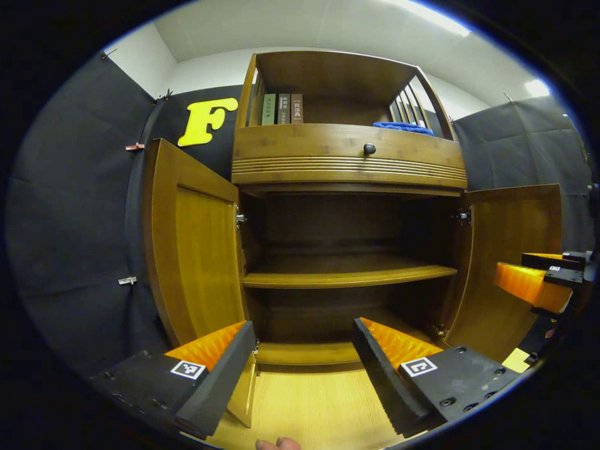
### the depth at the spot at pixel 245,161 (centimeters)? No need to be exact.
Approx. 39 centimeters.

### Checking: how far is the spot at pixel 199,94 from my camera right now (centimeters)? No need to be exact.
Approx. 80 centimeters.

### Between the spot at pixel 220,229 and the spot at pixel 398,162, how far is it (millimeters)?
Approx. 380 millimeters.

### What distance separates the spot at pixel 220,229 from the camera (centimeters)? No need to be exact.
Approx. 29 centimeters.

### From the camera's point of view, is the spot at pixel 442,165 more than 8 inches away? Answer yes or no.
Yes.

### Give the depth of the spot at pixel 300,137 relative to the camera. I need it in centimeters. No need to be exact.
Approx. 39 centimeters.

